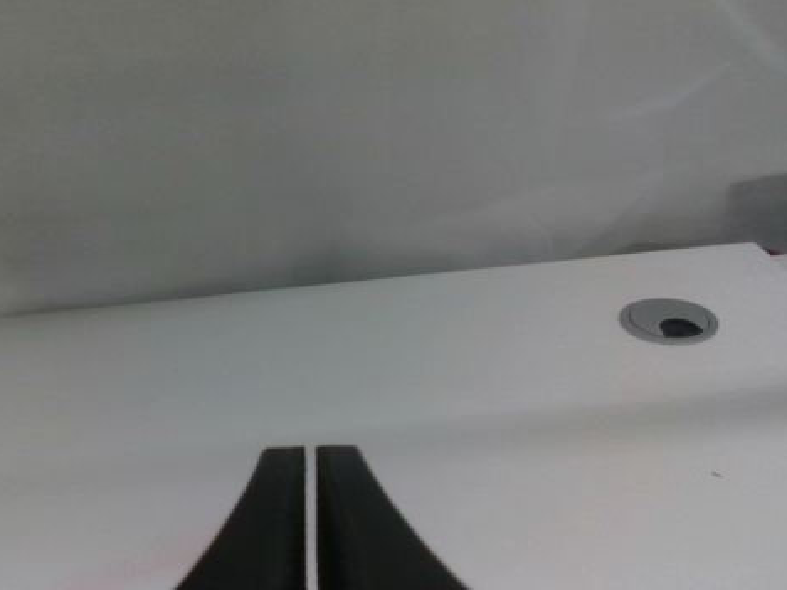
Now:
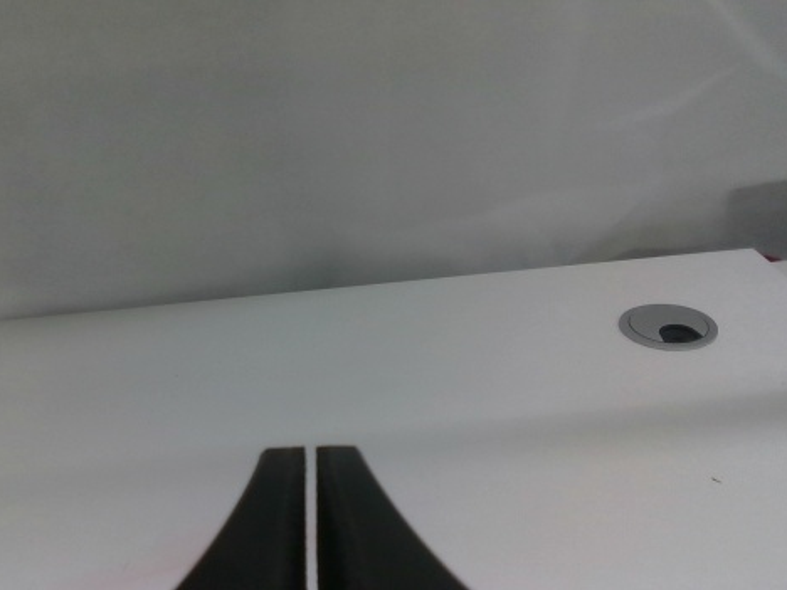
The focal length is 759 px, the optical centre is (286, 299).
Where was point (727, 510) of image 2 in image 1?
[728, 506]
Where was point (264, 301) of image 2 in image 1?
[264, 297]
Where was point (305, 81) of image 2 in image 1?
[304, 76]
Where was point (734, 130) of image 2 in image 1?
[735, 123]
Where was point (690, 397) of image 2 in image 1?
[691, 392]
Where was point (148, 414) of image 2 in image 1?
[148, 411]
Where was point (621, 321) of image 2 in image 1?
[622, 316]
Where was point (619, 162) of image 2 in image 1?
[620, 156]
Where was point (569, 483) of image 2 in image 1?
[570, 479]
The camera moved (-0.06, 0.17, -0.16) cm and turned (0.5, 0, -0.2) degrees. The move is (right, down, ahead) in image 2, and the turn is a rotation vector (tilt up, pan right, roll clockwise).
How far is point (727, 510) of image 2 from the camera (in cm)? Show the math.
Match in image 1: (728, 506)
Lens distortion: small
Without the rotation = (728, 506) rotated by (-0.5, 0, 0.2) degrees = (728, 515)
Shift in y = 515 - 510 = 5 px, too small to triangulate
Depth ~ 34.5 cm
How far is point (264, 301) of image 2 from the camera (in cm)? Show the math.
Match in image 1: (264, 297)
Lens distortion: small
Without the rotation = (264, 297) rotated by (-0.5, 0, 0.2) degrees = (264, 304)
Shift in y = 304 - 301 = 3 px, too small to triangulate
Depth ~ 57.7 cm
